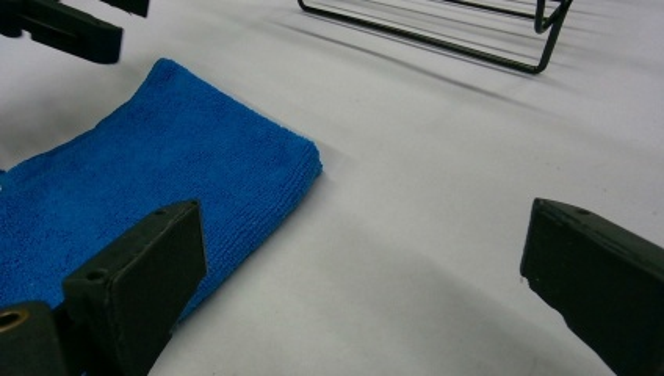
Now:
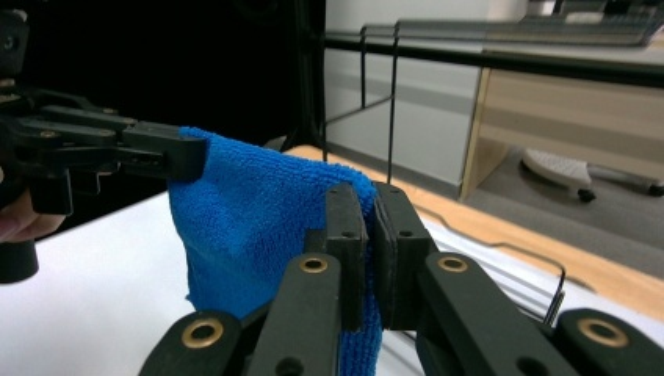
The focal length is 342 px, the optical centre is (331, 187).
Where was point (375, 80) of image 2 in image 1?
out of view
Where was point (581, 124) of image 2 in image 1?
out of view
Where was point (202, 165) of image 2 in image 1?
moved
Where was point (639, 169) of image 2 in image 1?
out of view
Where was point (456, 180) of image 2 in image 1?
out of view
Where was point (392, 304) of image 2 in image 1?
on the gripper
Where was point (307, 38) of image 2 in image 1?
out of view
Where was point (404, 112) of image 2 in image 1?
out of view
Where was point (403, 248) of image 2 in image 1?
on the gripper
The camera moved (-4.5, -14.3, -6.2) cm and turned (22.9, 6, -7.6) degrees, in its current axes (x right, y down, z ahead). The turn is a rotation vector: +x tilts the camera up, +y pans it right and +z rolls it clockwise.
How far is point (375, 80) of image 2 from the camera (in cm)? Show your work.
In image 1: out of view, so can't triangulate
Depth: about 164.7 cm
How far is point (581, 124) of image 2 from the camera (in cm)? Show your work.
In image 1: out of view, so can't triangulate
Depth: about 118.3 cm
